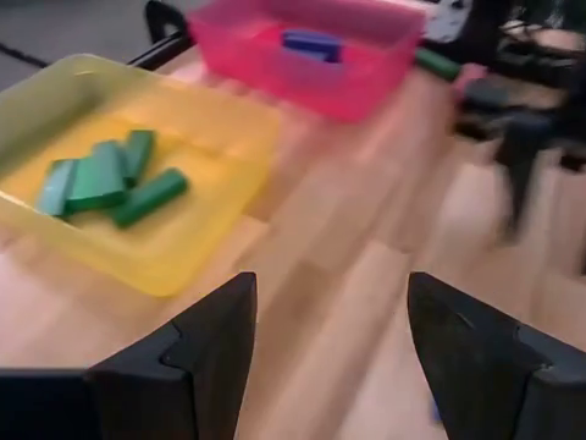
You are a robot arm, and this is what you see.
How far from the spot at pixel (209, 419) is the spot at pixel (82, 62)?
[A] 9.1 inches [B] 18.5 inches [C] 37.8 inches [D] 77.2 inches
B
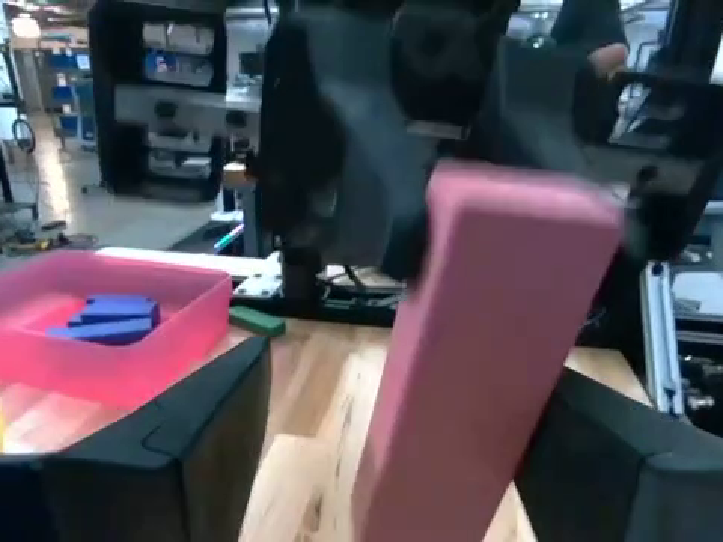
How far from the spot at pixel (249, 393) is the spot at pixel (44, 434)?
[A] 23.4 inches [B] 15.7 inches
B
